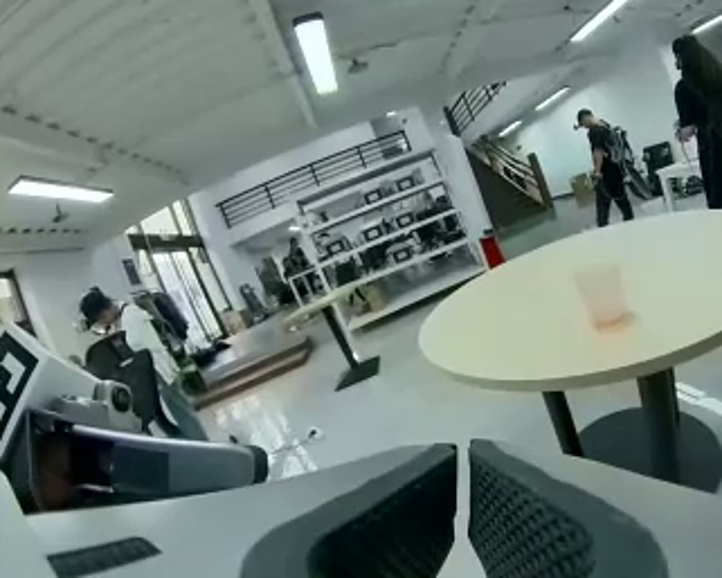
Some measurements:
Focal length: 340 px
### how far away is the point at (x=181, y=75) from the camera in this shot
Depth: 259 centimetres.

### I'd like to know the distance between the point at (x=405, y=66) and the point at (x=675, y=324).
Roughly 452 centimetres in a straight line.

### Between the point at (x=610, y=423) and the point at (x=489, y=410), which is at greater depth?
The point at (x=489, y=410) is further.

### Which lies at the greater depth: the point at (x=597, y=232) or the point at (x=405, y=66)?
My answer is the point at (x=405, y=66).

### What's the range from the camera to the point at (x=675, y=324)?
Around 36 centimetres.

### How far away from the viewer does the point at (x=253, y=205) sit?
Approximately 557 centimetres.

